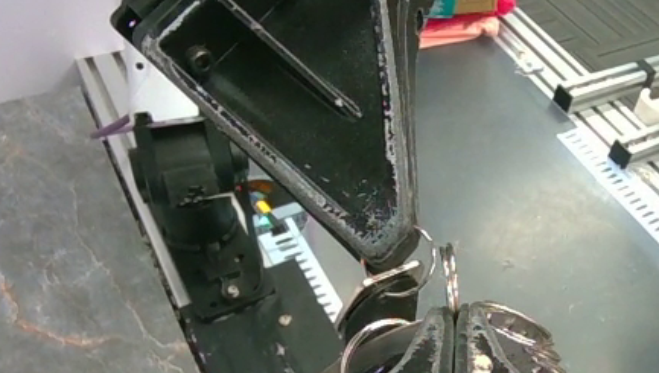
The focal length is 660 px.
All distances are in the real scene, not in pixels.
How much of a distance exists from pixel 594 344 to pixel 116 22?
51.7 cm

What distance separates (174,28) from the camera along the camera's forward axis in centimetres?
17.7

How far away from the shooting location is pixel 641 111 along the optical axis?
2.604 ft

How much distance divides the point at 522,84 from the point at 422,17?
68.1cm

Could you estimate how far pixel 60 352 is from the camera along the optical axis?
574mm

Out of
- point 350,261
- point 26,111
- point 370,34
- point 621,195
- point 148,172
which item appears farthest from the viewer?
point 26,111

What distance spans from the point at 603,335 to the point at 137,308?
1.373ft

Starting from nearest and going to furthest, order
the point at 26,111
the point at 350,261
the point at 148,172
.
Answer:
the point at 148,172 → the point at 350,261 → the point at 26,111

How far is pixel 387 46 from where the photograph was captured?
17.1 centimetres

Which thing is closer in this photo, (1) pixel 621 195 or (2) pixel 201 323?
(2) pixel 201 323

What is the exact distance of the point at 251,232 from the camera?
2.059ft

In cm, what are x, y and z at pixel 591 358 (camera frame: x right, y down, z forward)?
(23.6, 15.6, 55.6)

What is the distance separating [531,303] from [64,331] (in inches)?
16.00

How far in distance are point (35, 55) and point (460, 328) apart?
0.787 meters

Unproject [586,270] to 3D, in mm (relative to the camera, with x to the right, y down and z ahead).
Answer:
(259, 84, 626)

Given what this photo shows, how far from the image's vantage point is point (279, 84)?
177 mm

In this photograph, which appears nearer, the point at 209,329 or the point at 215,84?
the point at 215,84

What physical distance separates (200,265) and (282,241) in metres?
0.081

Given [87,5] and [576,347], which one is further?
[87,5]

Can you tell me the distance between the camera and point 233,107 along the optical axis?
0.178 m

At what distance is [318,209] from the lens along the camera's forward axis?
161mm

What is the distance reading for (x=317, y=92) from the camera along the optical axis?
0.171 meters

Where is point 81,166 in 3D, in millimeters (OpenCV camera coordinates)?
(-242, -17, 724)
